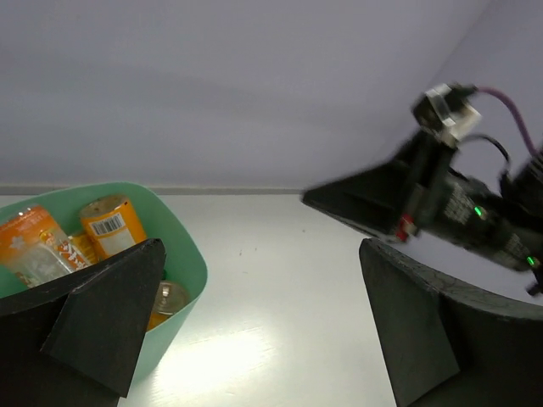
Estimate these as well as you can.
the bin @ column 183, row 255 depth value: 18 in
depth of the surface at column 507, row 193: 11 in
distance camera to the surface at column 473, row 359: 3 in
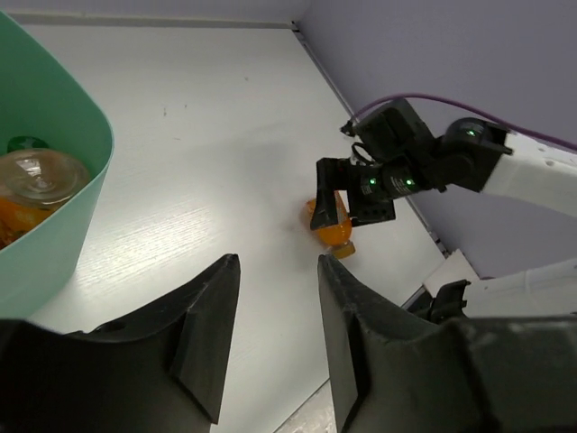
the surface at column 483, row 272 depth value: 33 in
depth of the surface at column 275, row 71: 32 in
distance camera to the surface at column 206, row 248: 21 in
